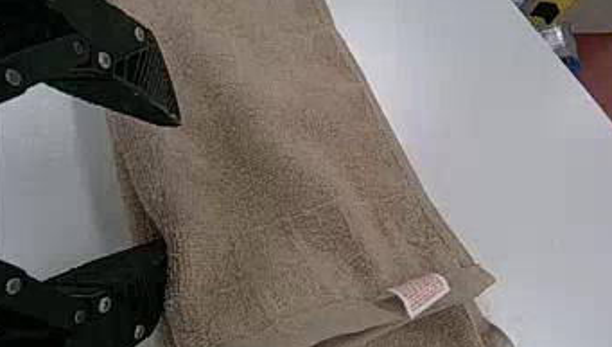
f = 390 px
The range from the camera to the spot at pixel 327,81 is 28.5 centimetres.
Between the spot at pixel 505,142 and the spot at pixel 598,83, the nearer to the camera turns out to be the spot at pixel 505,142.
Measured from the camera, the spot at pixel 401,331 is 20.3 centimetres away.
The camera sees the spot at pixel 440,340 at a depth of 20.3 centimetres.
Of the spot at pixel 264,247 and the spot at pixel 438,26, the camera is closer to the spot at pixel 264,247.
